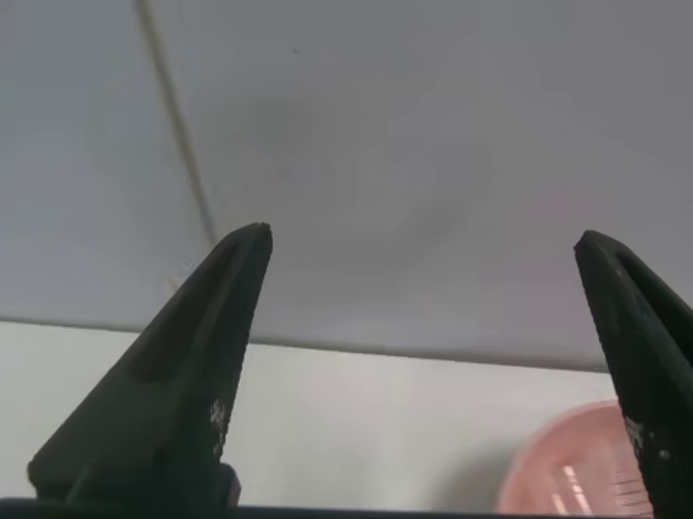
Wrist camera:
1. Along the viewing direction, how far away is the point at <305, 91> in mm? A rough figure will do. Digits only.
180
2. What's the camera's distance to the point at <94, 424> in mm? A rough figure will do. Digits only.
70
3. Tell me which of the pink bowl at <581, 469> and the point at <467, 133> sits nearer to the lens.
point at <467, 133>
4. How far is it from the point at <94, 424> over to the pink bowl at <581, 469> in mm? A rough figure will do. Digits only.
227
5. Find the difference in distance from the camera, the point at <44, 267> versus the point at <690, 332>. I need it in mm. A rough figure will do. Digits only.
200
